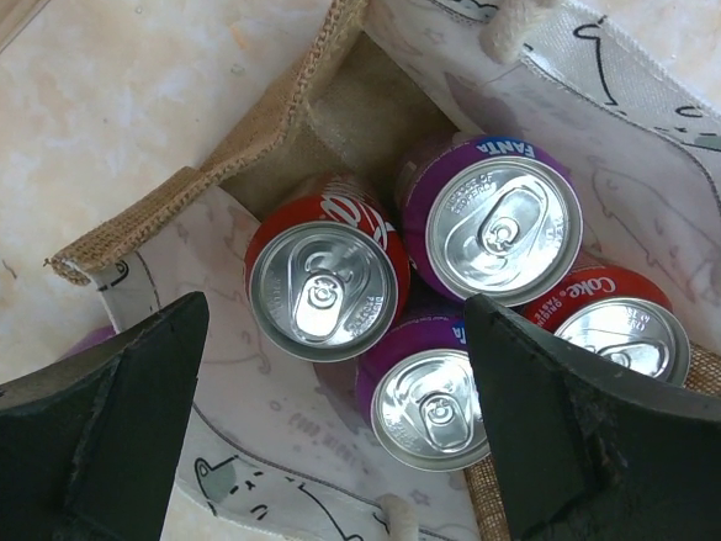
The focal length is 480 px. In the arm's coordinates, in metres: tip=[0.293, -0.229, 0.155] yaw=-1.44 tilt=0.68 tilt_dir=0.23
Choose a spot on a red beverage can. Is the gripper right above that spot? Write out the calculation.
Red beverage can: pixel (327, 287)
Spot straight below the gripper: (342, 286)
Offset right in the picture ≈ -0.006 m
Offset up in the picture ≈ -0.001 m
Picture right, in the arm's axes = (cos(yaw), sin(yaw)) = (cos(-1.44), sin(-1.44)) = (0.130, -0.991)
Picture up, in the arm's axes = (-sin(yaw), cos(yaw)) = (0.991, 0.130)
Move = offset right × picture right + offset up × picture up = -0.006 × (0.130, -0.991) + (-0.001) × (0.991, 0.130) = (-0.002, 0.006) m
Target = tip + move = (0.293, -0.229) + (-0.002, 0.006) = (0.291, -0.223) m
Distance to move = √((-0.002)² + 0.006²) = 0.006 m
Lined up (within 0.02 m)? 0.006 < 0.02, so yes
